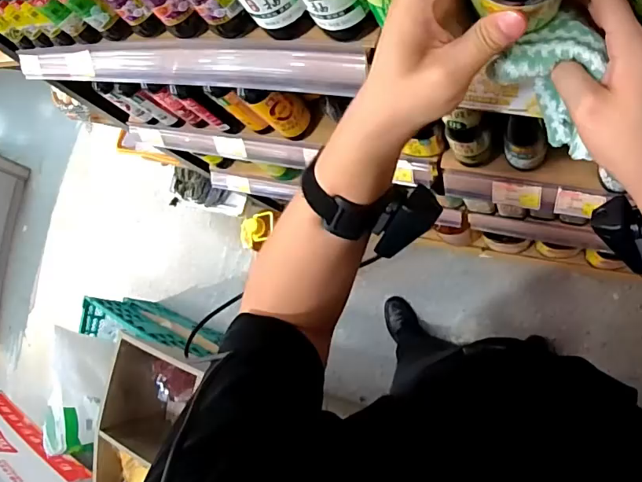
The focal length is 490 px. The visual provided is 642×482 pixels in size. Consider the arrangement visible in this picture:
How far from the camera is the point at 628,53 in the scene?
222mm

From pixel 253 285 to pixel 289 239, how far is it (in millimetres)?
67

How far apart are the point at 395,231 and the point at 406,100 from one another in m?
0.128

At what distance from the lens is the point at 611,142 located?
239mm

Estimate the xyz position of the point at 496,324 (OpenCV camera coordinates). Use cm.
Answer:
(58.3, 29.5, 155.5)

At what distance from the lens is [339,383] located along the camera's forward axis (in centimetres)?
165.3

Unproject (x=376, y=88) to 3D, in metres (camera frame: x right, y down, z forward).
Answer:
(0.033, -0.095, 0.293)

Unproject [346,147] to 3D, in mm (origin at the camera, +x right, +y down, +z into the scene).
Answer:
(17, -64, 333)

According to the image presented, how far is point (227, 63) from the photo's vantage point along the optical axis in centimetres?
53.0

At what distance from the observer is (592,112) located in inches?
9.47

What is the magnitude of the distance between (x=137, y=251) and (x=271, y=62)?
5.949 ft

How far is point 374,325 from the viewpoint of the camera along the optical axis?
166.0 centimetres

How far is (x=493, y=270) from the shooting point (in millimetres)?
1554

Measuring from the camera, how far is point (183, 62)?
21.94 inches

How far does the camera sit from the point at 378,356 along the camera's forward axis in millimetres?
1623
